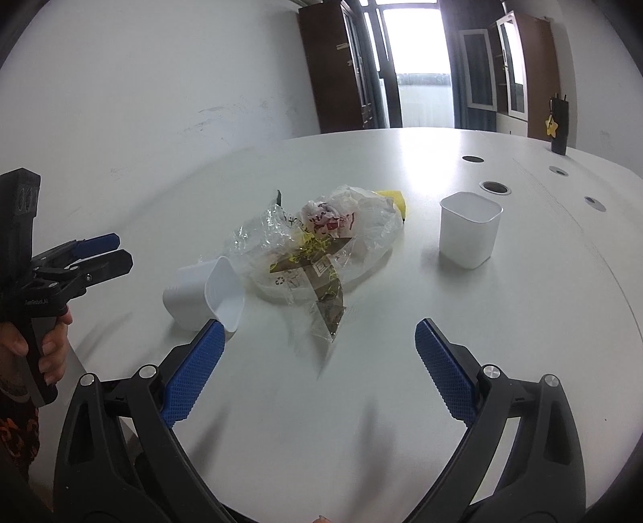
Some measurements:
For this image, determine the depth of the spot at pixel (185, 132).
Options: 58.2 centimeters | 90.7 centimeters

90.7 centimeters

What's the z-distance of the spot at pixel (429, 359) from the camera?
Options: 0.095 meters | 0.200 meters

0.095 meters

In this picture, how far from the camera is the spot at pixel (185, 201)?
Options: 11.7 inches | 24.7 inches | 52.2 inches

24.7 inches

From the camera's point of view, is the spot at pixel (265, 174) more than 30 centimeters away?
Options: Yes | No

Yes

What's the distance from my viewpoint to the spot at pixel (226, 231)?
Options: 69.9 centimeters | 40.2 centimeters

40.2 centimeters

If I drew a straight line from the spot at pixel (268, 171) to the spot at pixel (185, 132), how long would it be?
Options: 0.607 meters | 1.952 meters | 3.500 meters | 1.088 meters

0.607 meters

